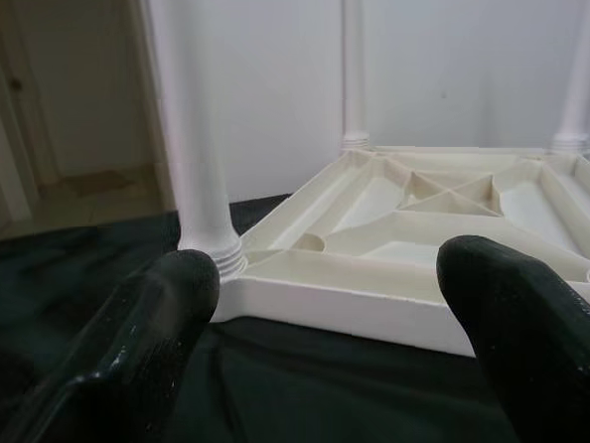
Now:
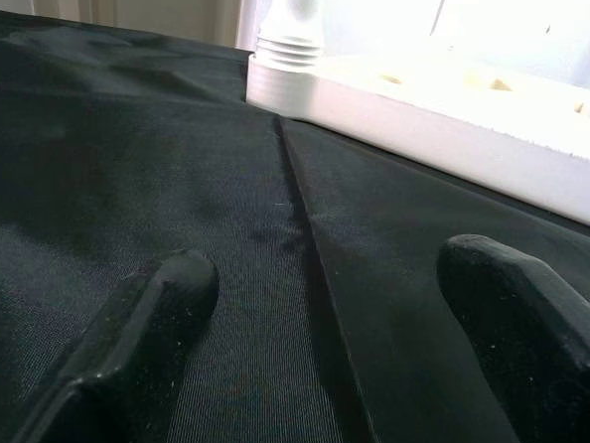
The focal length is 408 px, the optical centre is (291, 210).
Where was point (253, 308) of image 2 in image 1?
out of view
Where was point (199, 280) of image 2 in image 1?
on the gripper
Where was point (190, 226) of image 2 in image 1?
out of view
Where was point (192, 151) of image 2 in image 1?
hidden
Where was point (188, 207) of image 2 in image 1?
out of view
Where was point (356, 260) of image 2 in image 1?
out of view
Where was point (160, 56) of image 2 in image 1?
[96, 262]
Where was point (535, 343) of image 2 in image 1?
on the gripper
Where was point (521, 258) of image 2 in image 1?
on the gripper
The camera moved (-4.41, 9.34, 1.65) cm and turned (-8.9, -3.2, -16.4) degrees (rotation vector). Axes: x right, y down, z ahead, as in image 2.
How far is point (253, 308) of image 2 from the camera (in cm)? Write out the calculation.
Match in image 1: out of view, so can't triangulate
Depth by eye ≈ 13.2 cm
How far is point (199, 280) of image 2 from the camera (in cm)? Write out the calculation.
Match in image 1: it moves with the camera, so can't triangulate
Depth by eye ≈ 8.7 cm
